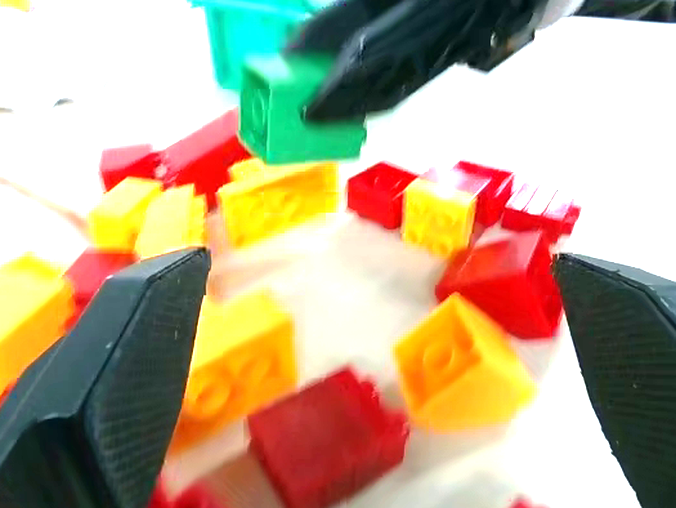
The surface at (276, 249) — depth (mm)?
244 mm.

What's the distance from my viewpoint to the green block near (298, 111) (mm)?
175 mm.

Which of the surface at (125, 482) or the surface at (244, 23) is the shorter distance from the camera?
The surface at (125, 482).

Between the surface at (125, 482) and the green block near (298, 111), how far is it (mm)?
136 mm.

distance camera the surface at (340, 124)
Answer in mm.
181 mm.

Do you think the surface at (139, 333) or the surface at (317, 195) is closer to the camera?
The surface at (139, 333).

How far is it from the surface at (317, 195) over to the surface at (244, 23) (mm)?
214 mm.

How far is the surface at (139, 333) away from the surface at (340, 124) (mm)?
128 mm.

